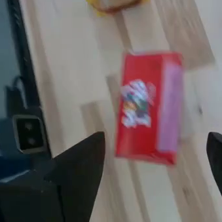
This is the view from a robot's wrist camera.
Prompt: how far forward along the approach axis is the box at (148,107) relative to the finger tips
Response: About 0.028 m.

